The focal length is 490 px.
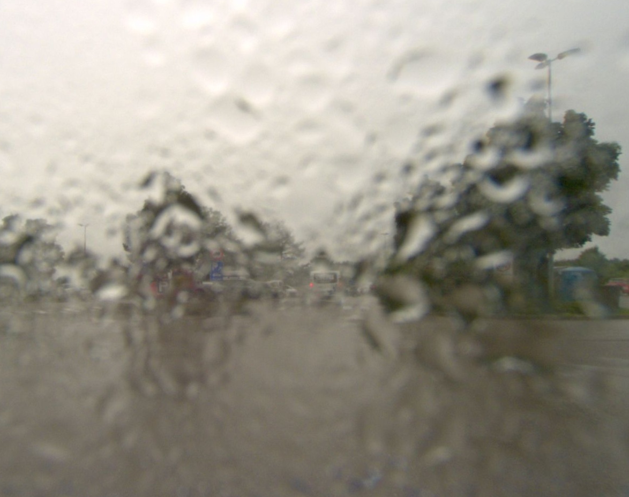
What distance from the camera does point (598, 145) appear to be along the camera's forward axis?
62.8ft

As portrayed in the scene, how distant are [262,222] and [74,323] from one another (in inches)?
2451

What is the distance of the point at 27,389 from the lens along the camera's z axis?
22.0 ft

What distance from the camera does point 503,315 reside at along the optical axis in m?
18.0

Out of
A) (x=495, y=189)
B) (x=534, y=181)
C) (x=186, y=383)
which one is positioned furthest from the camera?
(x=495, y=189)

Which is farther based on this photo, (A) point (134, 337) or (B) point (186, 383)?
(A) point (134, 337)

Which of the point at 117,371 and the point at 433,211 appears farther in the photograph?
the point at 433,211

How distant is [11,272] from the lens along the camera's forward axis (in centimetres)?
4329

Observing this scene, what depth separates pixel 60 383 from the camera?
7.08 m

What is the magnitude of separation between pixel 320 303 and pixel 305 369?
2252 cm

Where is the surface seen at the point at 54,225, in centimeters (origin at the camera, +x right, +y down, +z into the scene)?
(-2157, -203, 3698)

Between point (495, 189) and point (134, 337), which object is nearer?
point (134, 337)

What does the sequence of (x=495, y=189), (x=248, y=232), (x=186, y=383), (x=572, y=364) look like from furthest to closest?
(x=248, y=232), (x=495, y=189), (x=572, y=364), (x=186, y=383)

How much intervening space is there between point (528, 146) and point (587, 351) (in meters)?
9.70

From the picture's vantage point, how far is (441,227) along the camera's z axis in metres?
29.2

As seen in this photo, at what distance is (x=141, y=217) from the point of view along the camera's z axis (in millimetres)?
22051

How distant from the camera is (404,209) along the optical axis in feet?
99.2

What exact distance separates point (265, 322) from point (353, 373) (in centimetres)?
974

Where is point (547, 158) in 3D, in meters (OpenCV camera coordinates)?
(7.27, -2.87, 18.59)

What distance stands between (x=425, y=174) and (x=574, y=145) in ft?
38.8

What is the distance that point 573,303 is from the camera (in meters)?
22.3

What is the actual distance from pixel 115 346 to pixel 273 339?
4.21 meters

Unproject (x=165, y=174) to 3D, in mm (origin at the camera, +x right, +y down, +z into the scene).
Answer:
(-7093, -3489, 22141)
